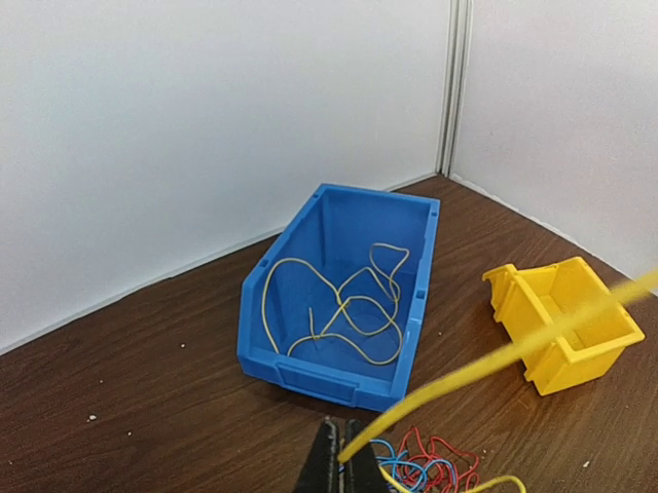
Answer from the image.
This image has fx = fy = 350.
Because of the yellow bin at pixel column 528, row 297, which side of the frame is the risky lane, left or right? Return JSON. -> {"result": "right"}
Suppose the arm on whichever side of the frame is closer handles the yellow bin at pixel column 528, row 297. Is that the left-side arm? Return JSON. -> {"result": "no"}
